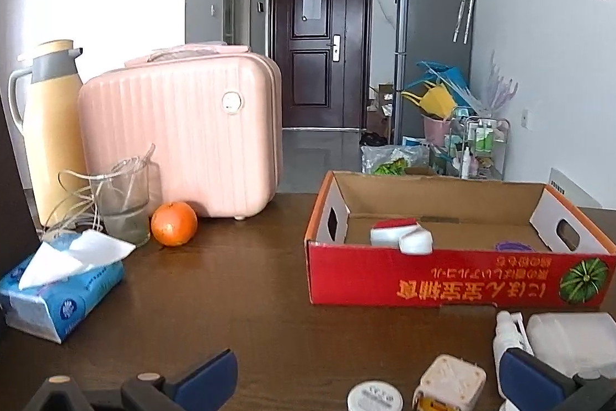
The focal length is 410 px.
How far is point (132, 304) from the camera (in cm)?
38.6
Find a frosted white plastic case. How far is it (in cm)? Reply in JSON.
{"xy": [576, 339], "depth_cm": 30.4}
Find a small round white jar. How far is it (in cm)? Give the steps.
Pixel: (375, 404)
Opposite edges: (346, 405), (403, 405)
Size in pixels = 403 - 346 = 57 px
Actual size ≈ 4.1 cm
Depth = focal length * actual size / size in pixels = 410 * 4.1 / 57 = 29.5 cm
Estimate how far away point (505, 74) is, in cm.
204.6
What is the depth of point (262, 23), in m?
3.884
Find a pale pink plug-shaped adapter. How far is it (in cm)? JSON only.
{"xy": [449, 391], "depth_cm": 26.8}
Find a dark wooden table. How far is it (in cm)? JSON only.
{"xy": [240, 302], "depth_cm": 40.6}
